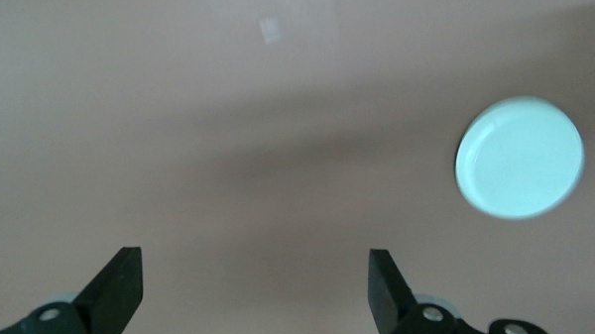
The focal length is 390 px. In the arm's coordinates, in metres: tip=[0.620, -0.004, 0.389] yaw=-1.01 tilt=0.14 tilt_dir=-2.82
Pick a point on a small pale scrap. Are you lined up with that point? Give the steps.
Small pale scrap: pixel (270, 26)
Going straight down, the gripper lands at: (282, 94)
Offset right in the picture ≈ -0.015 m
Offset up in the picture ≈ 0.096 m
Picture right, in the arm's axes = (cos(yaw), sin(yaw)) = (cos(-1.01), sin(-1.01)) = (0.532, -0.847)
Picture up, in the arm's axes = (-sin(yaw), cos(yaw)) = (0.847, 0.532)
Move = offset right · picture right + offset up · picture up = -0.015 · (0.532, -0.847) + 0.096 · (0.847, 0.532) = (0.073, 0.064) m
New position = tip + move = (0.620, -0.004) + (0.073, 0.064) = (0.693, 0.060) m
Length of the move = √(0.073² + 0.064²) = 0.097 m
Lined up (within 0.02 m)? 0.097 ≥ 0.02, so no
